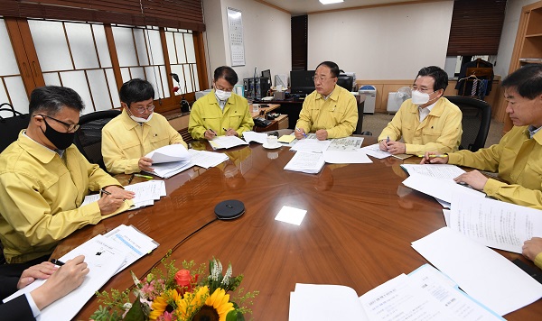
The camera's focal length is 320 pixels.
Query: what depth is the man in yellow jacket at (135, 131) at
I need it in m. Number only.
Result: 1.61
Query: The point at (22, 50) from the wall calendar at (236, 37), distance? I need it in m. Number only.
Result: 2.03
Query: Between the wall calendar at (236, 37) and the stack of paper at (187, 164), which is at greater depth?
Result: wall calendar
